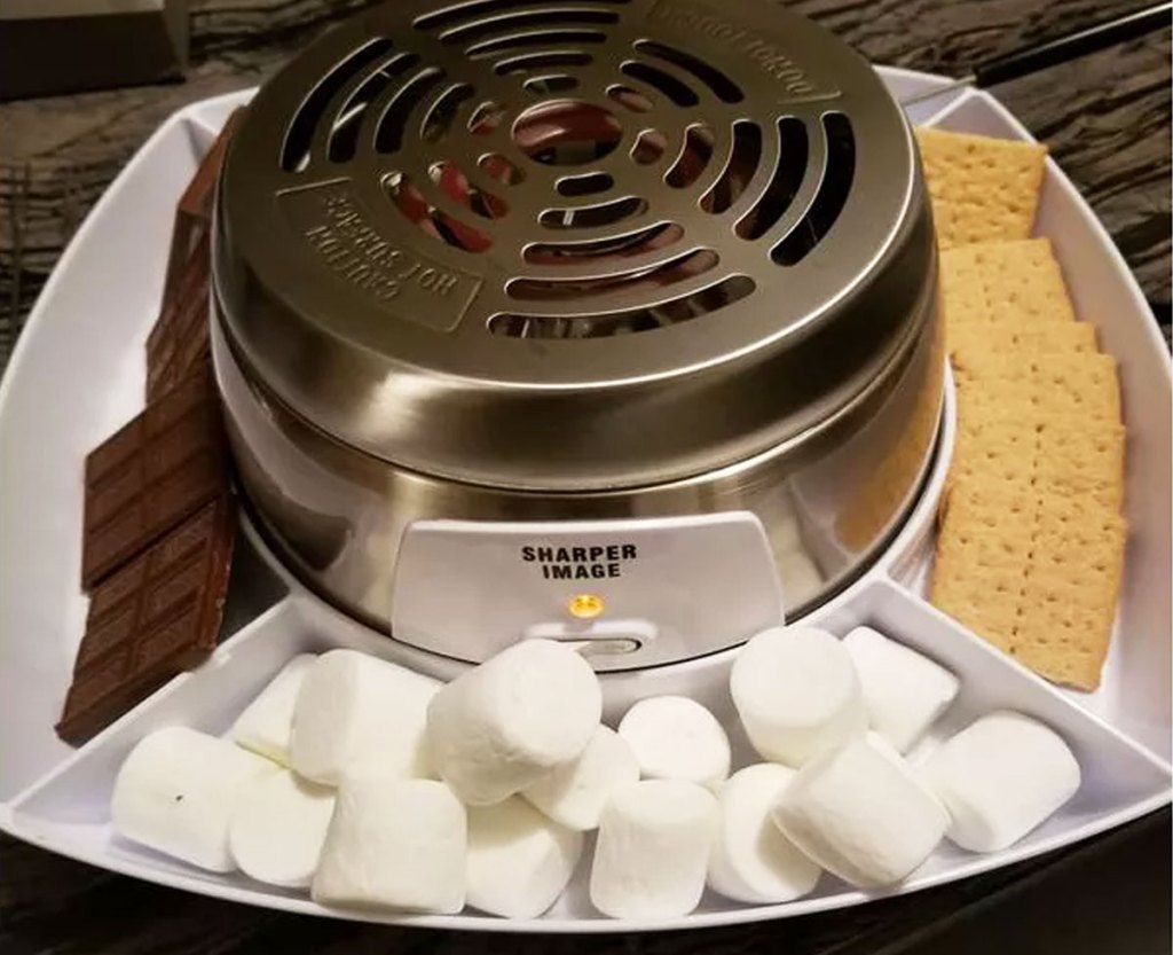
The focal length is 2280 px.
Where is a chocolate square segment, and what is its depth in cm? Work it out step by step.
Location: (150, 621)
Edges: (65, 738), (230, 499)
Apparent size = √((230 − 65)² + (738 − 499)²) = 290 px
Real size ≈ 6.8 cm
Distance = focal length × real size / apparent size = 2280 × 6.8 / 290 = 53.5 cm
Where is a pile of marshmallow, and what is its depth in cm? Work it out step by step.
Location: (569, 775)
Edges: (118, 797), (1076, 768)
Apparent size = √((1076 − 118)² + (797 − 768)²) = 958 px
Real size ≈ 20.9 cm
Distance = focal length × real size / apparent size = 2280 × 20.9 / 958 = 49.7 cm
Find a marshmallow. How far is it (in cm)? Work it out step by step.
Location: (514, 720)
Edges: (439, 772), (589, 666)
Apparent size = √((589 − 439)² + (772 − 666)²) = 184 px
Real size ≈ 3.9 cm
Distance = focal length × real size / apparent size = 2280 × 3.9 / 184 = 48.3 cm
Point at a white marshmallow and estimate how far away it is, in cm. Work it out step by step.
Location: (863, 814)
Edges: (787, 789), (939, 840)
Apparent size = √((939 − 787)² + (840 − 789)²) = 160 px
Real size ≈ 3.4 cm
Distance = focal length × real size / apparent size = 2280 × 3.4 / 160 = 48.5 cm
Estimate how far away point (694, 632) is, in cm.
51.7
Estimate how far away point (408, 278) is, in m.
0.50
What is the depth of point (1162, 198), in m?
0.66
